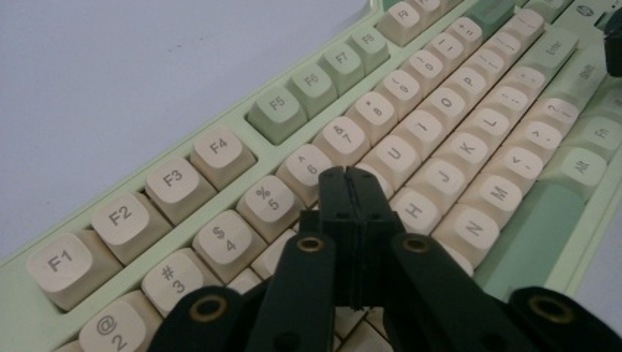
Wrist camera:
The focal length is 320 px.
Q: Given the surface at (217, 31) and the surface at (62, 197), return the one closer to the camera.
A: surface at (62, 197)
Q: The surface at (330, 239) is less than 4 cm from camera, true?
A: No.
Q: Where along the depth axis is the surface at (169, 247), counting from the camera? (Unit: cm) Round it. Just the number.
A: 10
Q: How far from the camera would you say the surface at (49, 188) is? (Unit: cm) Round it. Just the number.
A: 15
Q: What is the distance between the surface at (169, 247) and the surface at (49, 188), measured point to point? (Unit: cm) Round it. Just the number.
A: 9
